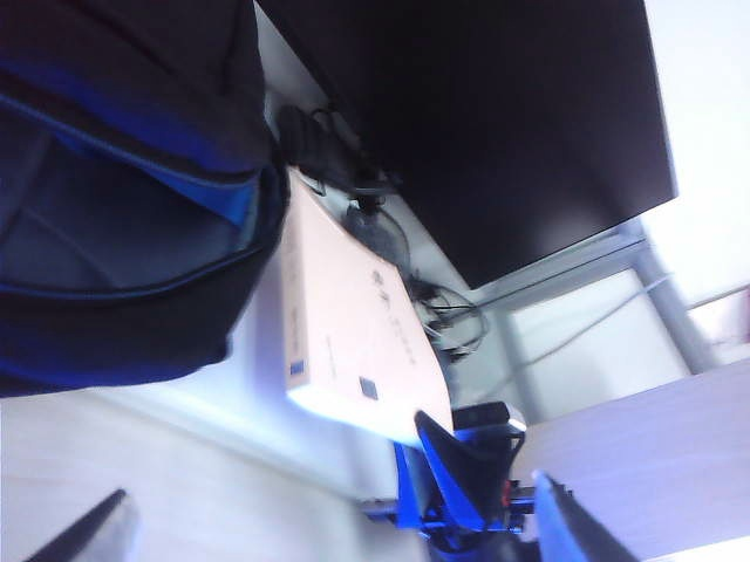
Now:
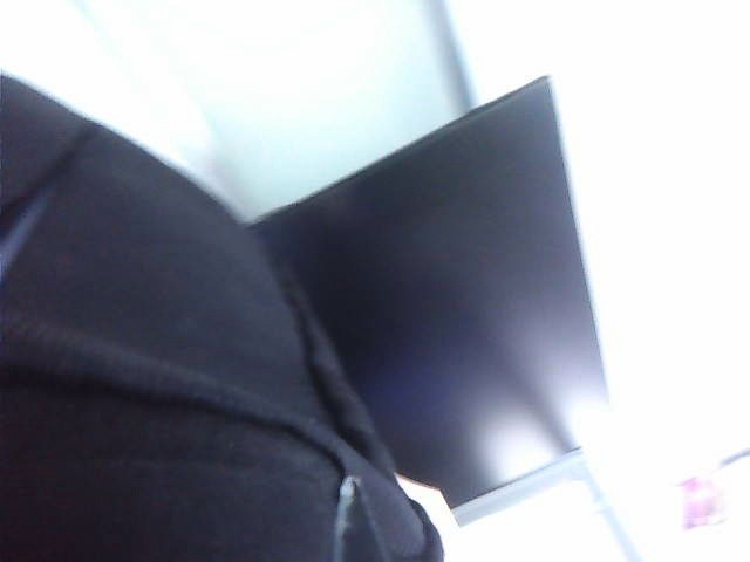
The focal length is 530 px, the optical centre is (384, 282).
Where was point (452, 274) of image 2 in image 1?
[502, 23]
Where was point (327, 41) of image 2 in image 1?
out of view
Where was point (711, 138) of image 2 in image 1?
out of view
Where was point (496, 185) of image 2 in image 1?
out of view
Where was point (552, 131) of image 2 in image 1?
out of view
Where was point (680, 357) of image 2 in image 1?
out of view
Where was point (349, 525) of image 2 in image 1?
on the gripper
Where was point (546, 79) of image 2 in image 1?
out of view
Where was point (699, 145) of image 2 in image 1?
out of view
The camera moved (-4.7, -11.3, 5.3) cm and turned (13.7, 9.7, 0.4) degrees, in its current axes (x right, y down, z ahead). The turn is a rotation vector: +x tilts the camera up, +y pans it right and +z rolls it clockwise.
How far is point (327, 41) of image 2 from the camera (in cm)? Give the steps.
In image 1: out of view, so can't triangulate
Depth by eye ≈ 48.9 cm
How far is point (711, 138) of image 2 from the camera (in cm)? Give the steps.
In image 1: out of view, so can't triangulate
Depth by eye ≈ 58.4 cm
